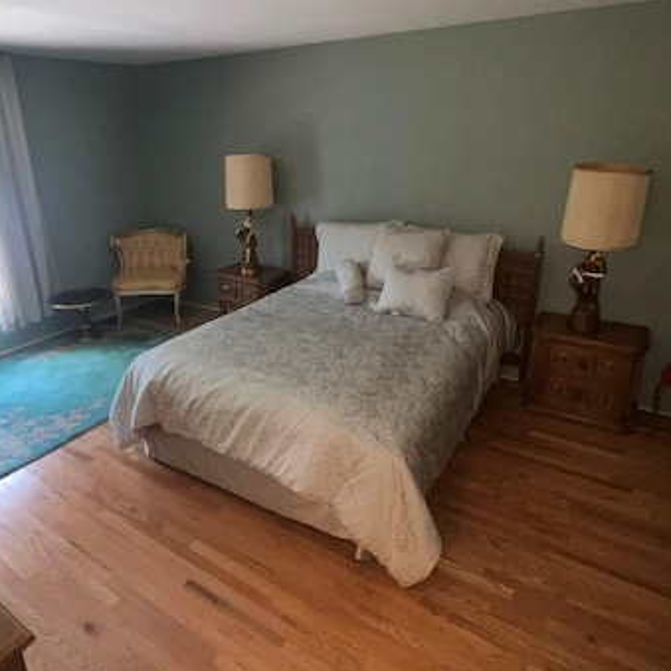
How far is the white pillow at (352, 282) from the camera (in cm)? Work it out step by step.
Opposite edges: (348, 258), (353, 305)
Actual size ~ 29.7 cm
Size in pixels = sqrt((353 - 348)**2 + (305 - 258)**2) = 47 px
Focal length ~ 480 px
Distance = focal length * actual size / size in pixels = 480 * 29.7 / 47 = 303.3 cm
